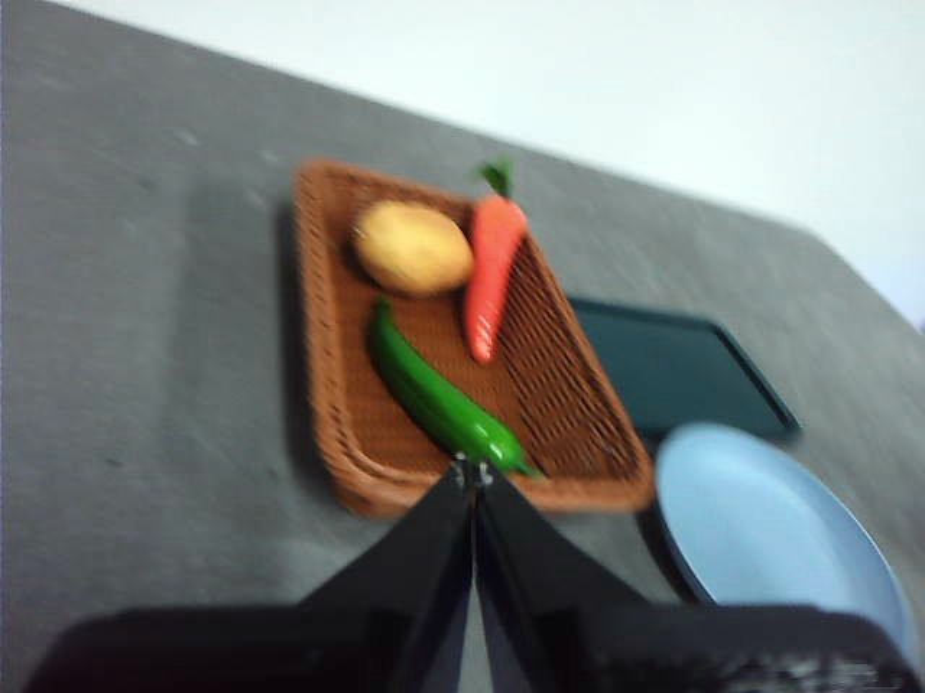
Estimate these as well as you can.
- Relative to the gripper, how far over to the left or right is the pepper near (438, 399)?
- 2.0 centimeters left
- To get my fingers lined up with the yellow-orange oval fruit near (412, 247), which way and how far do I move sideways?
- 4.1 centimeters left
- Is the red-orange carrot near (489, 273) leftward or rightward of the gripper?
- Right
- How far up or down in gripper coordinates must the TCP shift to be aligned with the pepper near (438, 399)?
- 8.9 centimeters down
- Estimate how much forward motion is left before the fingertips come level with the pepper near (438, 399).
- 23.0 centimeters
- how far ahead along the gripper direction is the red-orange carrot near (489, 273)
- 34.9 centimeters
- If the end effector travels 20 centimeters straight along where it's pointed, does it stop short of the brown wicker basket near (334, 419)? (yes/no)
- No
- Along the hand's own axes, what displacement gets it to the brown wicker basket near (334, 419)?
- 6.5 centimeters left, 6.7 centimeters down, 16.0 centimeters forward
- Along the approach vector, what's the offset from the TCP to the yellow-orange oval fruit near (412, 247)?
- 32.2 centimeters
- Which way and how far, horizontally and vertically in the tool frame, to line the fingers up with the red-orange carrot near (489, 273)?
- 1.1 centimeters right, 4.4 centimeters down
